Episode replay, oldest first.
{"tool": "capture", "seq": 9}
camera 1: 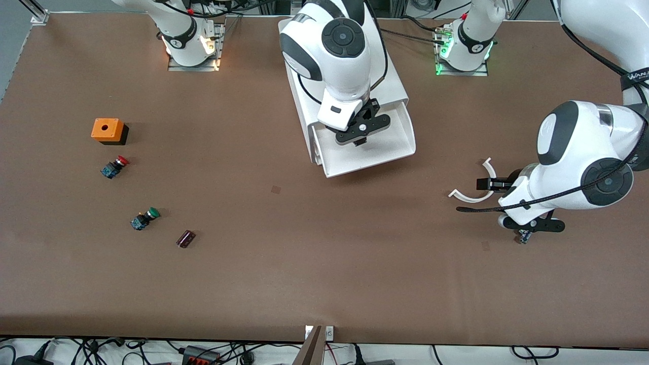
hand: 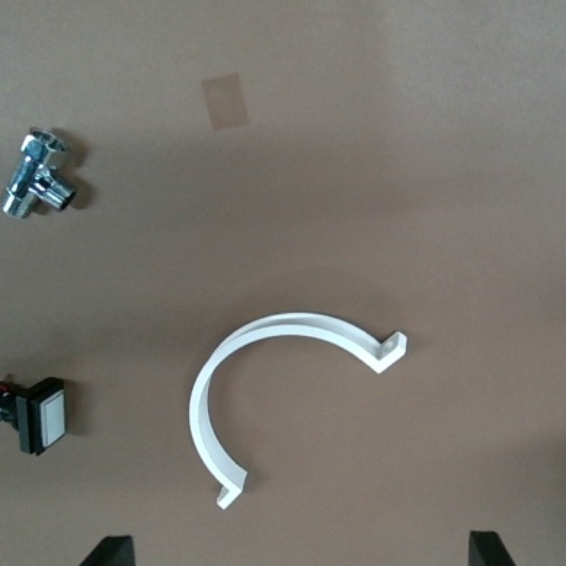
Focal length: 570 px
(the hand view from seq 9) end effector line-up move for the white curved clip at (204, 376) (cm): left by 8.7 and up by 0.9
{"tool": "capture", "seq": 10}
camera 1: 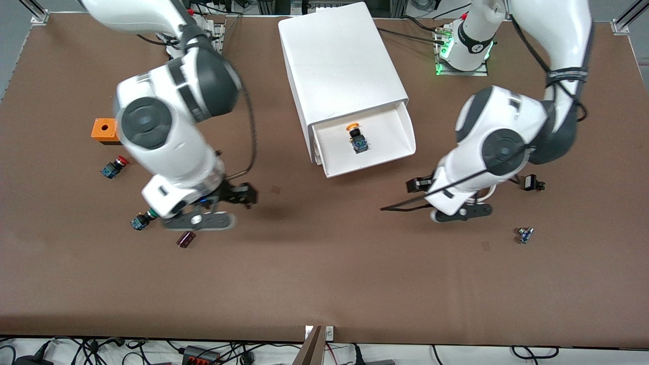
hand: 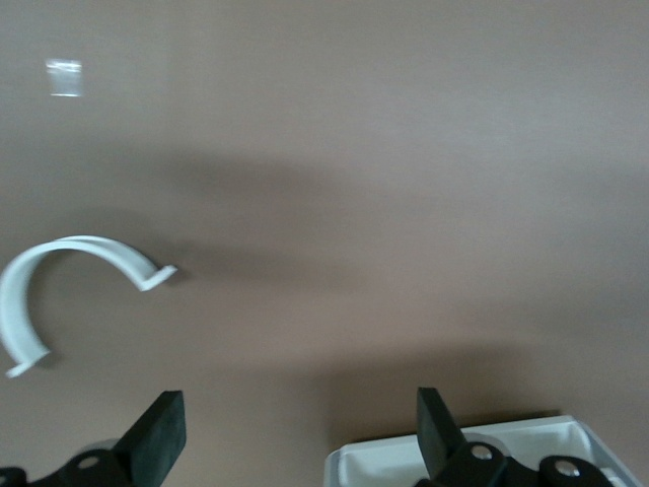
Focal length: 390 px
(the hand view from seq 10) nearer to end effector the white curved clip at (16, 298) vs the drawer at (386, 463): drawer
